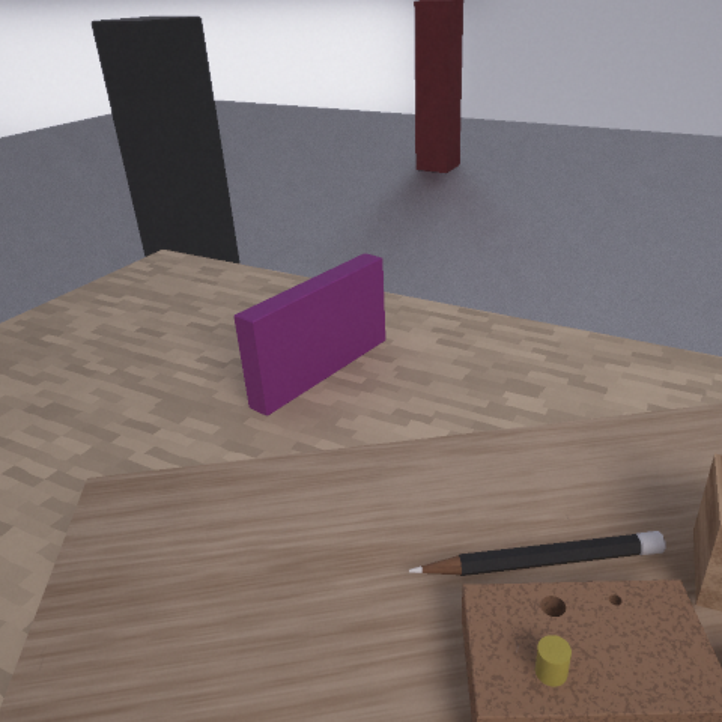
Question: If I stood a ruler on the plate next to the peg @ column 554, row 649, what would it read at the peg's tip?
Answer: approx. 1.3 cm

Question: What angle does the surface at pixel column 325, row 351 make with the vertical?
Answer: approx. 0°

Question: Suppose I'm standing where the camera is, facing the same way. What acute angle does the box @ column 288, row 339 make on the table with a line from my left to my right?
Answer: approx. 50°

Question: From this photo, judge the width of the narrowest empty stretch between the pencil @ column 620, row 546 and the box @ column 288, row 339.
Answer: approx. 16.6 cm

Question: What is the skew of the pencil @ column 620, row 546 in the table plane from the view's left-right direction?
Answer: approx. 4°

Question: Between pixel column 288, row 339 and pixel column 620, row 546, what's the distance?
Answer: approx. 23.6 cm

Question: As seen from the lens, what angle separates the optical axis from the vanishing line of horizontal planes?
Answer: approx. 30°

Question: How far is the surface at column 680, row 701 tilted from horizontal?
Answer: approx. 0°

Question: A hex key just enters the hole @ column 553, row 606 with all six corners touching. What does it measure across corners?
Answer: approx. 1.1 cm

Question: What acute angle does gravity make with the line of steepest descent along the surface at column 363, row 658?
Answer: approx. 90°

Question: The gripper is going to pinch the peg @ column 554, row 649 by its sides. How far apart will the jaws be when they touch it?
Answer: approx. 1.2 cm

